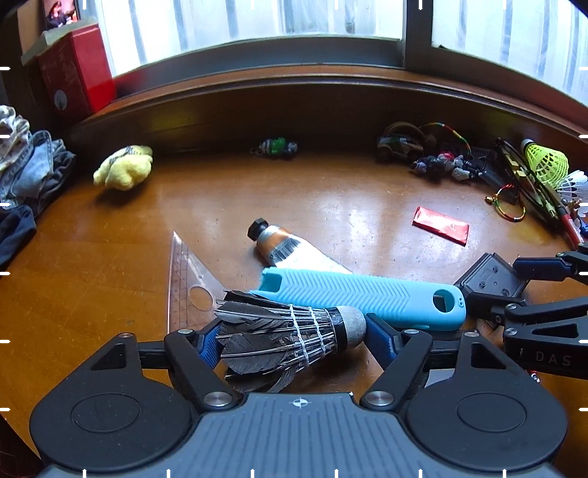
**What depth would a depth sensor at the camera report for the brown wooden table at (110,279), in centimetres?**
~21.1 centimetres

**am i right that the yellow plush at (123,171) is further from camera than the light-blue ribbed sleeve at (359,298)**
yes

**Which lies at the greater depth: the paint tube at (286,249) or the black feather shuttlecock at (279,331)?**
the paint tube

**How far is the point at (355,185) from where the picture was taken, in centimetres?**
~28.0 centimetres

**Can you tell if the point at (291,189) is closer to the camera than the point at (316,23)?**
yes

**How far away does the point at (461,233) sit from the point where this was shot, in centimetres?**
~22.2 centimetres

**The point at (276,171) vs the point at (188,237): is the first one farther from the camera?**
yes

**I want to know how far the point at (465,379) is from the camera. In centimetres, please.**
~6.1 centimetres

